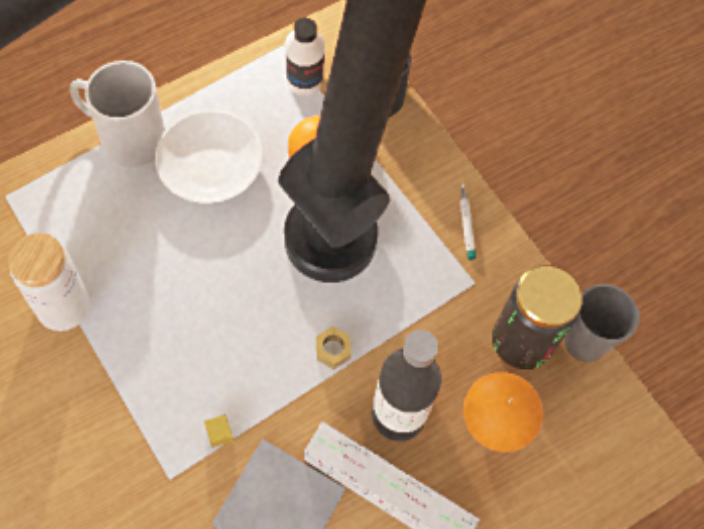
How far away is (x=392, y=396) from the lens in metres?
0.986

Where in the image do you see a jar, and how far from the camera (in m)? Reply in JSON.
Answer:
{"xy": [537, 318], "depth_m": 1.022}

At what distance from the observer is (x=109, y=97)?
1.212 meters

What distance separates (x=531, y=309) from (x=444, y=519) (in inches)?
9.08

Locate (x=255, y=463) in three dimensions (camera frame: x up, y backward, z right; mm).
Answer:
(-214, -1087, -106)

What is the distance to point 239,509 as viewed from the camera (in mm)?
1067

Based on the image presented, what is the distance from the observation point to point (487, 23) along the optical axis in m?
2.148

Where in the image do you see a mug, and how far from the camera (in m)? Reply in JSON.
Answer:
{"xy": [122, 99], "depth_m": 1.230}

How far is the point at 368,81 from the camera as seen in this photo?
0.870 meters

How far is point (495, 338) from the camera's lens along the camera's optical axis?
3.746 feet

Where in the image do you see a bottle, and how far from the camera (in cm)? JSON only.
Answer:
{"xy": [305, 57], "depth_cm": 121.1}

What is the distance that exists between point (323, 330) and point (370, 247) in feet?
0.362

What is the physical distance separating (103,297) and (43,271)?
15.1 cm

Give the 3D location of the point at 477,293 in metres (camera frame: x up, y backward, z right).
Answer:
(-0.033, -1.187, 0.146)

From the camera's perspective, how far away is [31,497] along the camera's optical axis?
3.494 feet

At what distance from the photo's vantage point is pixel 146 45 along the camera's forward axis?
2.086 metres

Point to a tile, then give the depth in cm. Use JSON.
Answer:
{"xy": [279, 507], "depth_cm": 107.0}
